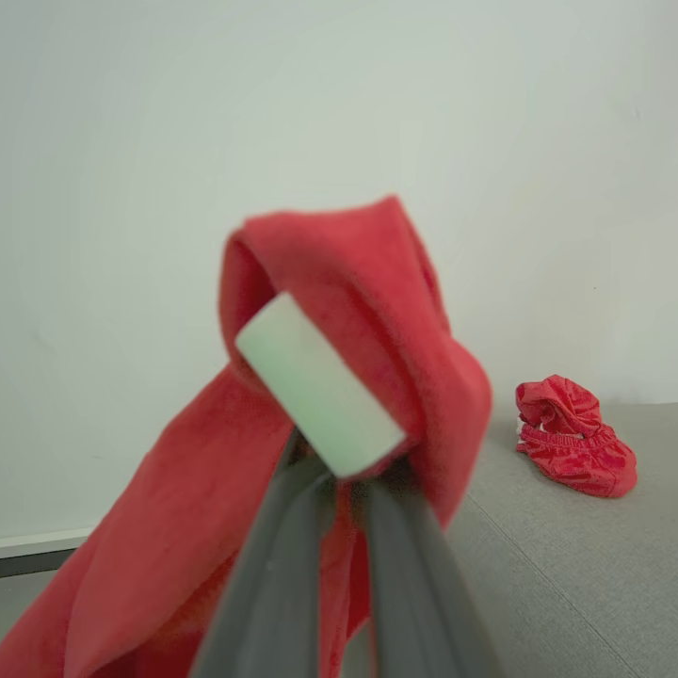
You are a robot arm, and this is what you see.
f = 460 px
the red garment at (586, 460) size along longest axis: 180 mm.
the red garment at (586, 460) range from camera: 566 mm.
